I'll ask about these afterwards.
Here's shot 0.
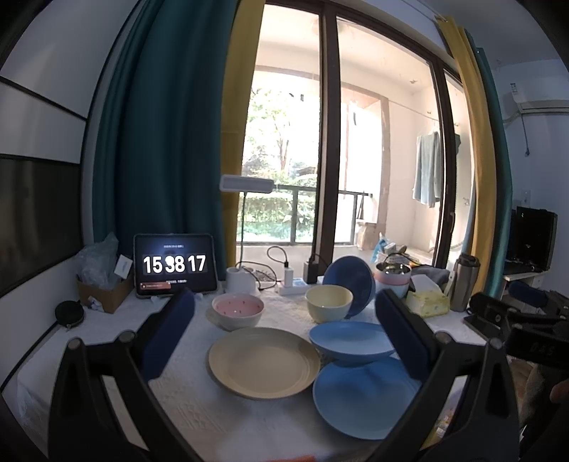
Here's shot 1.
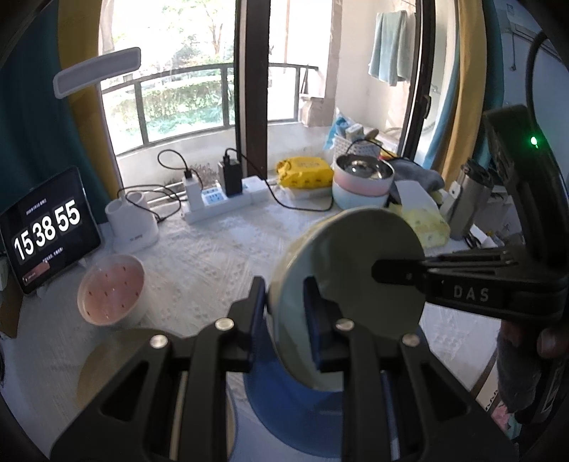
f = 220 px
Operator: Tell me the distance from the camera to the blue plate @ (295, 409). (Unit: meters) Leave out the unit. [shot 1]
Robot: 0.165
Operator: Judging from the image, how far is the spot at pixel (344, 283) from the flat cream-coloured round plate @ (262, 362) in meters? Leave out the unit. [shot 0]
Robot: 0.356
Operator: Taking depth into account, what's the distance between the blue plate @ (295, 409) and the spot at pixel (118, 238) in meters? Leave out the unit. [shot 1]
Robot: 0.411
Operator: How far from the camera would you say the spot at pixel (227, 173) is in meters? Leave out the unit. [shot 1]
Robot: 0.403
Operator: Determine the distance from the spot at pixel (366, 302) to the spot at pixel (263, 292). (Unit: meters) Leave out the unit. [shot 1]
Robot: 0.094
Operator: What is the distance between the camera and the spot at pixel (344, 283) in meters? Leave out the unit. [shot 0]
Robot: 0.616
